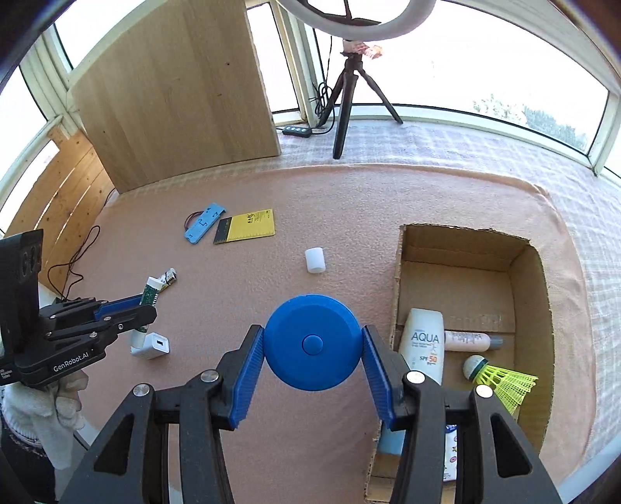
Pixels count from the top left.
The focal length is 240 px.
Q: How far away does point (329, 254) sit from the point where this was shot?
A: 11.5 inches
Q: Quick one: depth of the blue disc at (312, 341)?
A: 3.9 inches
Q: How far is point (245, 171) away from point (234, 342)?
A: 12.3 inches
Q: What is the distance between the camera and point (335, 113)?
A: 17.4 inches
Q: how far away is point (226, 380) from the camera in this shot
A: 2.8 inches
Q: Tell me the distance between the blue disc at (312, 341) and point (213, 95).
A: 17.6 inches
